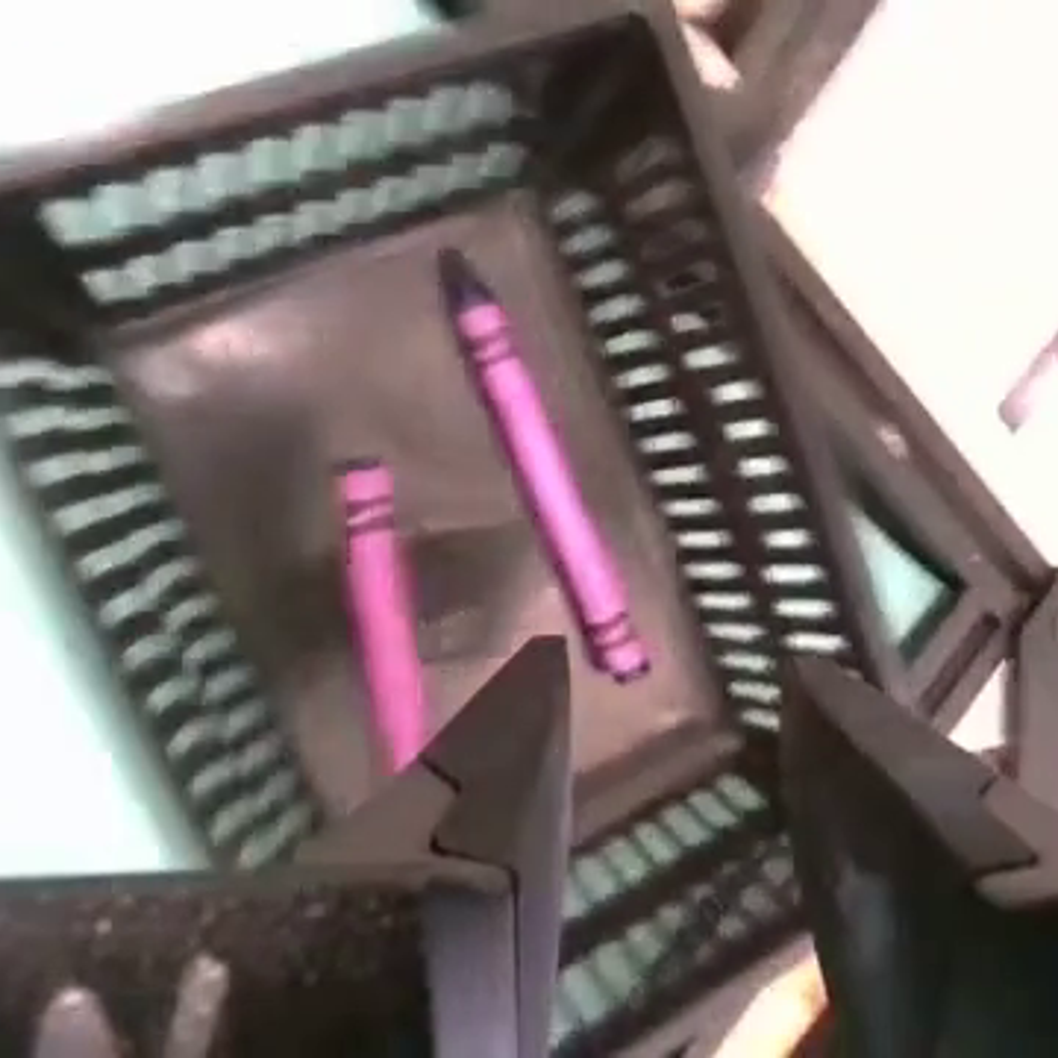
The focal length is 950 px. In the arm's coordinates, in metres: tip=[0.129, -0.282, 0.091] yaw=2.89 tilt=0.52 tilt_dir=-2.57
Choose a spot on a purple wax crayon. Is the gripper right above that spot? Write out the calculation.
Purple wax crayon: at (377, 562)
Spot straight below the gripper: (488, 635)
Gap right in the image: about -0.022 m
Gap up in the image: about 0.015 m
Image right, in the arm's axes = (cos(yaw), sin(yaw)) = (cos(2.89), sin(2.89)) = (-0.969, 0.249)
Image up, in the arm's axes = (-sin(yaw), cos(yaw)) = (-0.249, -0.969)
Move = gap right * image right + gap up * image up = -0.022 * (-0.969, 0.249) + 0.015 * (-0.249, -0.969) = (0.018, -0.020) m
New position = tip + move = (0.129, -0.282) + (0.018, -0.020) = (0.147, -0.302) m
Length of the move = sqrt(0.018^2 + (-0.020)^2) = 0.027 m
Lined up (within 0.02 m)? 0.027 >= 0.02, so no
